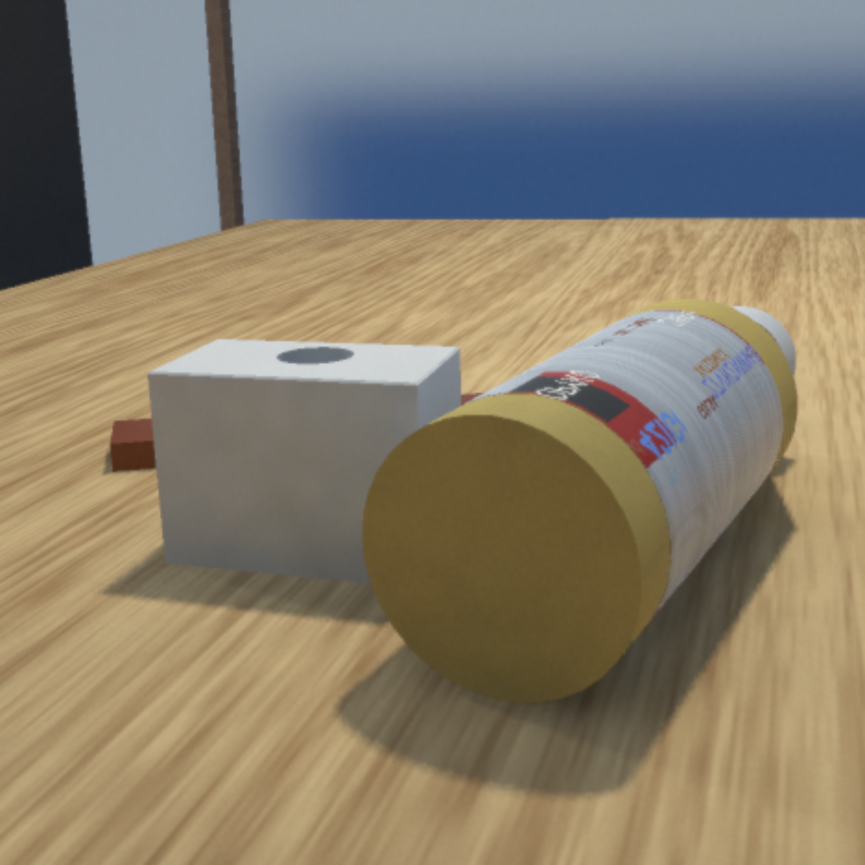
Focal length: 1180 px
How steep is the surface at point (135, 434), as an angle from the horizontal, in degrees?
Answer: 1°
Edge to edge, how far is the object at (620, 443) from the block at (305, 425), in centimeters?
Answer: 0.8 cm
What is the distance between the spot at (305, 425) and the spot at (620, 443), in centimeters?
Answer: 7.7 cm
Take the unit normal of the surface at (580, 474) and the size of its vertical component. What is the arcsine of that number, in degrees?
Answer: 0°
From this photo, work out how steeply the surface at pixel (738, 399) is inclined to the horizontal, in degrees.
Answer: 59°
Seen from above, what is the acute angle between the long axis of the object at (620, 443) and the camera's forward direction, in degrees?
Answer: 28°
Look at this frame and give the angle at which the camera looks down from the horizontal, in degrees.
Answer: 16°
